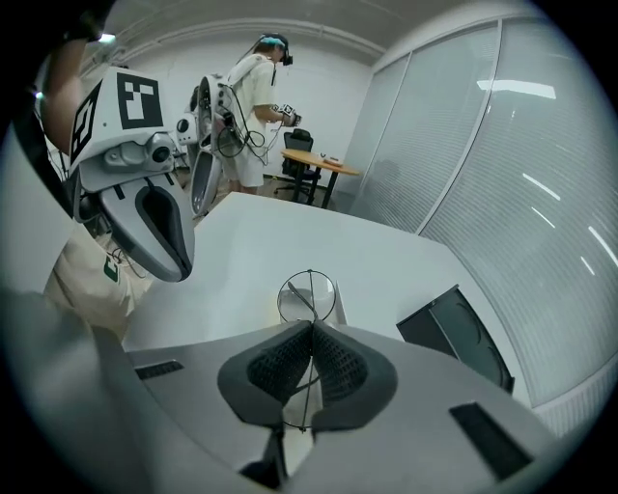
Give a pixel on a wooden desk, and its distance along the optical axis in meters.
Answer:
(318, 163), 1.301 meters

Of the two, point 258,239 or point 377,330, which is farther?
point 258,239

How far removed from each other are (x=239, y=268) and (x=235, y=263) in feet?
0.05

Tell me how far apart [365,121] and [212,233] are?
257.9cm

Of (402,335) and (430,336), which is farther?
(402,335)

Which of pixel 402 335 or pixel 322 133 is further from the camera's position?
pixel 322 133

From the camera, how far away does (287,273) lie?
0.26 metres

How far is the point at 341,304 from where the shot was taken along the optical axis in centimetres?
22.3

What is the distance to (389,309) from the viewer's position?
246 millimetres

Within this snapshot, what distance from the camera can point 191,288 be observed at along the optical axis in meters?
0.18

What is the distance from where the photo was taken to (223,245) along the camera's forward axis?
0.26m

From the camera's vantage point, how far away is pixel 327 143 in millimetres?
2290

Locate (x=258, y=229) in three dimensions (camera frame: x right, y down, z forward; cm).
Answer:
(-12.2, -4.5, 33.0)

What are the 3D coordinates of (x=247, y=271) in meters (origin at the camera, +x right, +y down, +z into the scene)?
(-0.107, 0.039, 0.236)

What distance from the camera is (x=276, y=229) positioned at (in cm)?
34.7

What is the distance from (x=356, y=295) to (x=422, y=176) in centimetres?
109.6

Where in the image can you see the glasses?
(307, 297)

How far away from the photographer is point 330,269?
28.9 cm

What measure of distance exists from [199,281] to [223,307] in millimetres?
63
